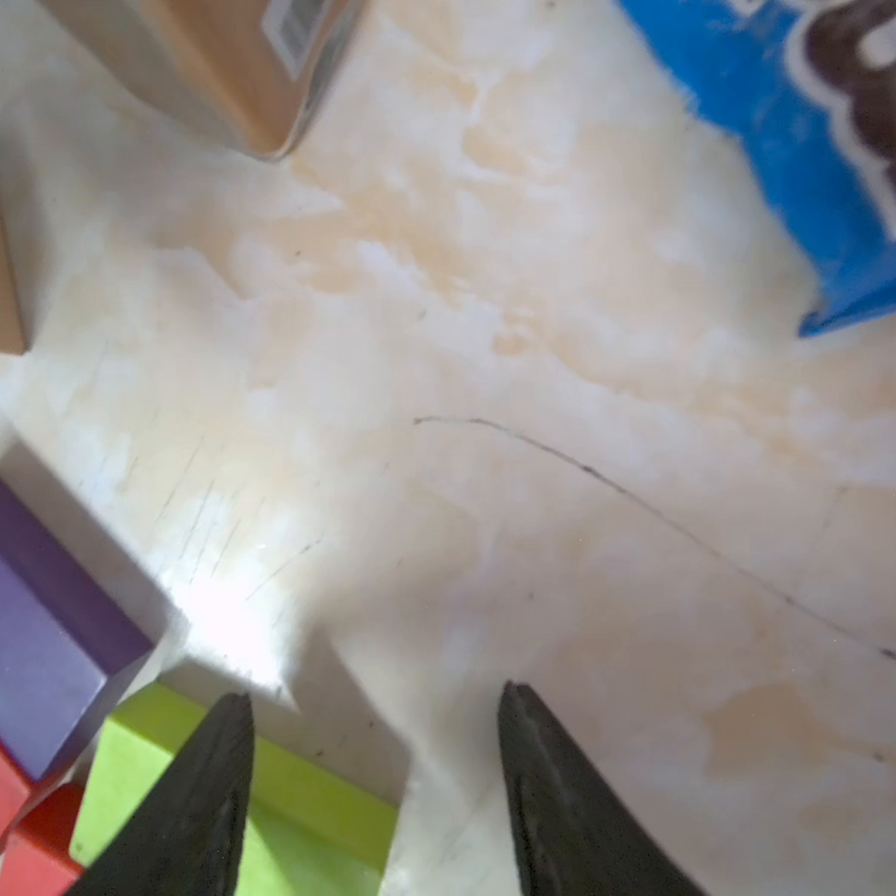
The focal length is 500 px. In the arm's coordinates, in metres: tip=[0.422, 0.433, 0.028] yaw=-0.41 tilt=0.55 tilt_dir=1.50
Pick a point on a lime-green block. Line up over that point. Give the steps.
Lime-green block: at (319, 806)
Spot straight below the gripper: (391, 679)
Gap right in the image ≈ -0.013 m
Gap up in the image ≈ -0.020 m
Image right, in the arm's axes = (cos(yaw), sin(yaw)) = (cos(-0.41), sin(-0.41)) = (0.917, -0.399)
Image up, in the arm's axes = (-sin(yaw), cos(yaw)) = (0.399, 0.917)
Move = gap right * image right + gap up * image up = -0.013 * (0.917, -0.399) + (-0.020) * (0.399, 0.917) = (-0.020, -0.013) m
Goal = tip + move = (0.422, 0.433) + (-0.020, -0.013) = (0.402, 0.420) m
Distance to move = sqrt((-0.020)^2 + (-0.013)^2) = 0.024 m
Lined up before the move (within 0.02 m)? 0.024 >= 0.02, so no
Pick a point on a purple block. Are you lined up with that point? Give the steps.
Purple block: at (1, 613)
Spot straight below the gripper: (391, 679)
Gap right in the image ≈ -0.084 m
Gap up in the image ≈ 0.013 m
Image right, in the arm's axes = (cos(yaw), sin(yaw)) = (cos(-0.41), sin(-0.41)) = (0.917, -0.399)
Image up, in the arm's axes = (-sin(yaw), cos(yaw)) = (0.399, 0.917)
Move = gap right * image right + gap up * image up = -0.084 * (0.917, -0.399) + 0.013 * (0.399, 0.917) = (-0.072, 0.045) m
Goal = tip + move = (0.422, 0.433) + (-0.072, 0.045) = (0.350, 0.478) m
Distance to move = sqrt((-0.072)^2 + 0.045^2) = 0.085 m
Lined up (within 0.02 m)? 0.085 >= 0.02, so no
